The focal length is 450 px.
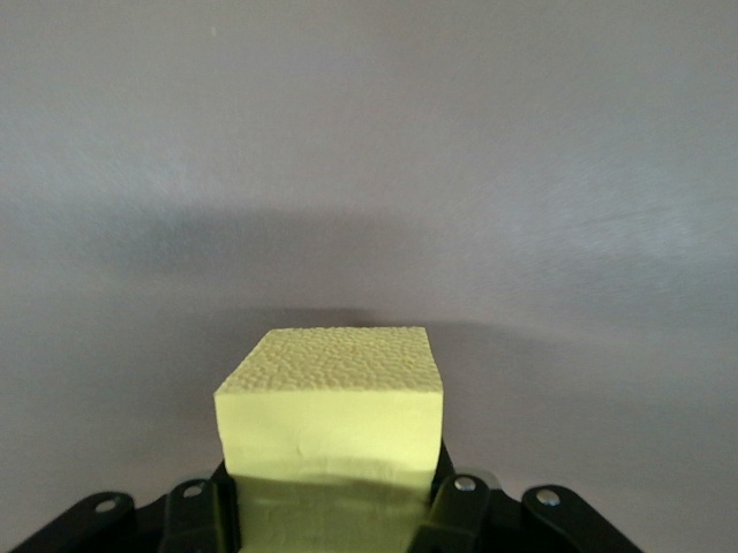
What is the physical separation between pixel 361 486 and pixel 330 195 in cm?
13.2

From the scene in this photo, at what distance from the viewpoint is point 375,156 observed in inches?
8.15

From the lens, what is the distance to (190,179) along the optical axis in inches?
8.43

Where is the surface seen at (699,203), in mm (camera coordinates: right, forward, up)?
(147, 199, 34)

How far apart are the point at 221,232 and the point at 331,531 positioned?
144 millimetres

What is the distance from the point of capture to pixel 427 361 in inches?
5.59

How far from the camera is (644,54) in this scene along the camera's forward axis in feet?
0.637

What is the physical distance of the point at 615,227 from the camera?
7.97 inches

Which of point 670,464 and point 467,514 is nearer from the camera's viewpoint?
point 467,514

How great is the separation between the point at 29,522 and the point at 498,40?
0.343 meters

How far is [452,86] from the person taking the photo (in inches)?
7.93

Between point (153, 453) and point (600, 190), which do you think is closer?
point (600, 190)

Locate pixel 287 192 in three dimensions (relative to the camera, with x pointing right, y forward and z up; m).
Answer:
(-0.040, 0.212, 0.041)

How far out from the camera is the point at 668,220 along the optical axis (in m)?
0.200

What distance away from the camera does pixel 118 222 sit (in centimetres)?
21.9

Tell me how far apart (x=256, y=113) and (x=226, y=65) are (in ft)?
0.086

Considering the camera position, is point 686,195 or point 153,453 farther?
point 153,453

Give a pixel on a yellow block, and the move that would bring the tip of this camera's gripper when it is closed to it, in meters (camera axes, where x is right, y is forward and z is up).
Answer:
[331,403], offset (0.000, -0.049, 0.027)
